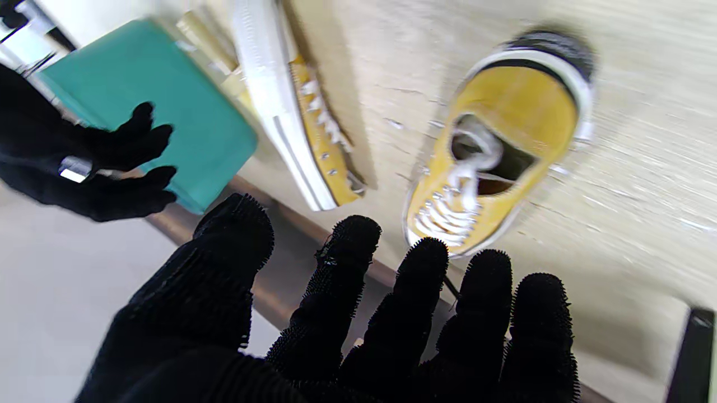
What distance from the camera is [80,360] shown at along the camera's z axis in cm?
58.1

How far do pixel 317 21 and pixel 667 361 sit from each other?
446mm

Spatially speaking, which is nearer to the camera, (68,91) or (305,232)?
(68,91)

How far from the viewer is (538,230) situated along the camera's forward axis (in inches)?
10.44

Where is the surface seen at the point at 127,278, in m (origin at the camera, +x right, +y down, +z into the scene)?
(-0.480, 0.139, 0.658)

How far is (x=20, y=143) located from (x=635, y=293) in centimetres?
45.0

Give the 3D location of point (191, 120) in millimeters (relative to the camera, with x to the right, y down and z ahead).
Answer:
(-216, -127, 414)

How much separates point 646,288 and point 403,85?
250mm

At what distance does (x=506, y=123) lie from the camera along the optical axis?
0.138m

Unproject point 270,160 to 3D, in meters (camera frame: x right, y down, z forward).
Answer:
(-0.149, -0.100, 0.572)

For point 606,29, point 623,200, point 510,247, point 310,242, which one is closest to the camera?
point 606,29

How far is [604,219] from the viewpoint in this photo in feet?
0.707

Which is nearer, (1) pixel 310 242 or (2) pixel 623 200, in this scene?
(2) pixel 623 200

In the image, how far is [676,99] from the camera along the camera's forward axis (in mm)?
140

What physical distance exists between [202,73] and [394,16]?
0.325 metres

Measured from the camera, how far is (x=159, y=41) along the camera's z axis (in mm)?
386

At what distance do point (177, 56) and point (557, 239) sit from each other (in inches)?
18.93

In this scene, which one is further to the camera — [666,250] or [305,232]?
[305,232]

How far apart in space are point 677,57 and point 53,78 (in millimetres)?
512

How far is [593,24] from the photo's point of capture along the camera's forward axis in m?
0.138

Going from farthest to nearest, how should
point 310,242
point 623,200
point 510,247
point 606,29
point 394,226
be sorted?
point 310,242, point 394,226, point 510,247, point 623,200, point 606,29

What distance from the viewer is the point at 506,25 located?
0.161 metres

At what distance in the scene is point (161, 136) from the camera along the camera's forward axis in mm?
282
